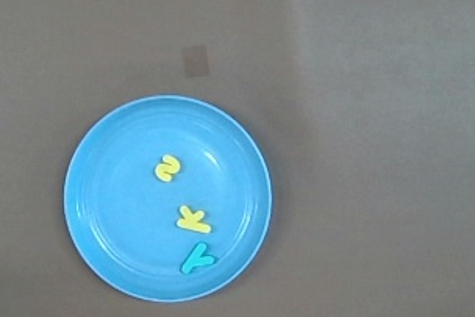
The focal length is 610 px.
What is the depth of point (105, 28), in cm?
59.2
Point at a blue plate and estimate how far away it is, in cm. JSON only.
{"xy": [99, 199], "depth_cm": 59.3}
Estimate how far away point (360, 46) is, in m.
0.585
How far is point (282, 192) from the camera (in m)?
0.597
